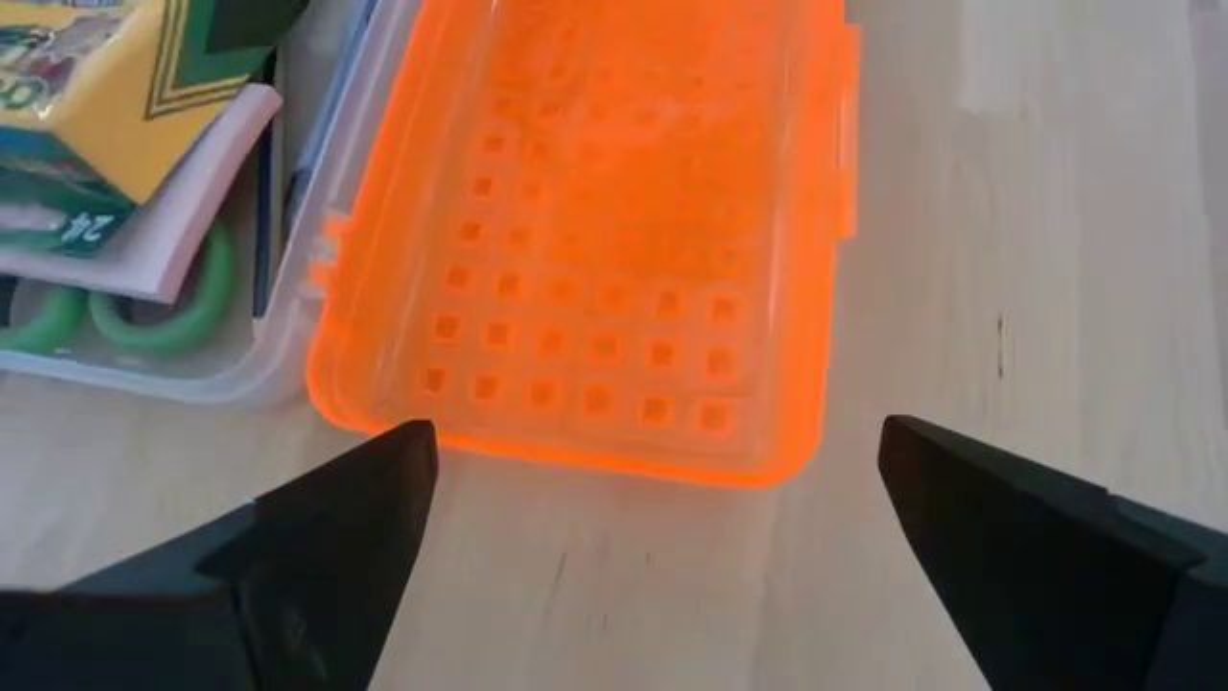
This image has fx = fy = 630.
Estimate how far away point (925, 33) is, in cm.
25.4
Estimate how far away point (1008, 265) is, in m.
0.220
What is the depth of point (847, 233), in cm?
21.7
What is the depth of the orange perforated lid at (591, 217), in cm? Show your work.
Actual span ≈ 15.3 cm
Edges: (361, 186), (833, 250)
Span in pixels = √((833 − 361)² + (250 − 186)²) = 476 px
Depth = focal length × actual span / span in pixels = 630 × 15.3 / 476 = 20.2 cm
